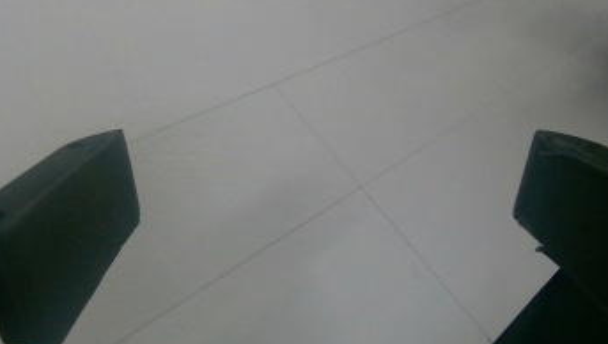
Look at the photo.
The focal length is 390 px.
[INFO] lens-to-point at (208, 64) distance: 0.257 metres.
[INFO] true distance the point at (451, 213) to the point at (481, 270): 0.037 metres.
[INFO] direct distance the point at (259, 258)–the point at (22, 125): 0.148 metres.
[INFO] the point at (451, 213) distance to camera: 0.235 metres.
